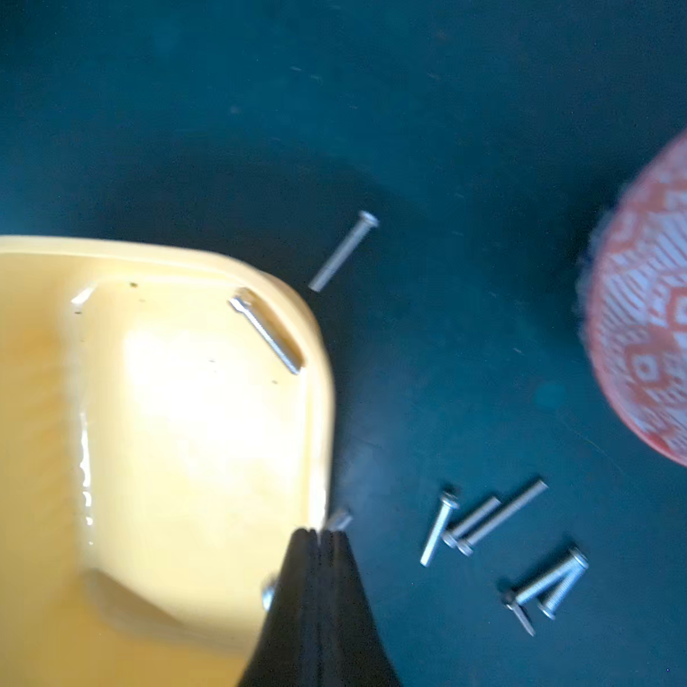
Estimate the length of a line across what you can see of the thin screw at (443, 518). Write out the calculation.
Physical size ≈ 3.9 cm
Edges: (430, 560), (451, 494)
Apparent size = √((451 - 430)² + (560 - 494)²) = 69 px
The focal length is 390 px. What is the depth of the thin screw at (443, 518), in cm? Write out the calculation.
Depth = focal length × physical size / apparent size = 390 × 3.9 / 69 = 22.0 cm
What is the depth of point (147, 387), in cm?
20.9
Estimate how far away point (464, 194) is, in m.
0.175
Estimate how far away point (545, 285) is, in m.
0.178
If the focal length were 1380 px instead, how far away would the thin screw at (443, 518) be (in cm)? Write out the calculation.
Depth = focal length × physical size / apparent size = 1380 × 3.9 / 69 = 78.0 cm
